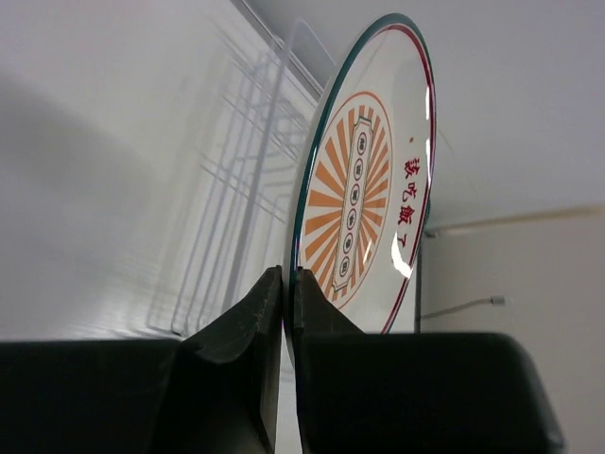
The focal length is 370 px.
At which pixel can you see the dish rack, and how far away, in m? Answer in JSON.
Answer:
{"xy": [241, 161], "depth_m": 0.503}

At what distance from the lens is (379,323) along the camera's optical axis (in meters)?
0.25

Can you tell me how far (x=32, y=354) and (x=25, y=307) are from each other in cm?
32.0

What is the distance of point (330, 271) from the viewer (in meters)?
0.19

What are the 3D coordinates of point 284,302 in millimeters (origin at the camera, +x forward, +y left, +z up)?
(130, 8, -26)

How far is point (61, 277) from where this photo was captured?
1.005 feet

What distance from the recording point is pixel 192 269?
1.357 feet

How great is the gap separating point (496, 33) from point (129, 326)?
679 millimetres

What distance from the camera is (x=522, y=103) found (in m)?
0.72

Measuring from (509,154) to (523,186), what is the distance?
0.15 meters

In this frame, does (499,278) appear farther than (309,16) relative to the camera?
Yes

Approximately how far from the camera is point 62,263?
0.31 m

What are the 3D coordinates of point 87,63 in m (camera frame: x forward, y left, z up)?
(0.345, 0.206, 0.154)

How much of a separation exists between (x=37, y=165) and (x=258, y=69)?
0.35 metres

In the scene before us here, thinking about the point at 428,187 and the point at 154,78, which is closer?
the point at 428,187

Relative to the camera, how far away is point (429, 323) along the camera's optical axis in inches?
44.60

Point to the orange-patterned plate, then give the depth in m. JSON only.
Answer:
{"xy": [364, 199], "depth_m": 0.212}

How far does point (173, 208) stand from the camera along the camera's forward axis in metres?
0.41

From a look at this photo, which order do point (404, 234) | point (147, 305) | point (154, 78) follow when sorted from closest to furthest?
point (404, 234)
point (147, 305)
point (154, 78)
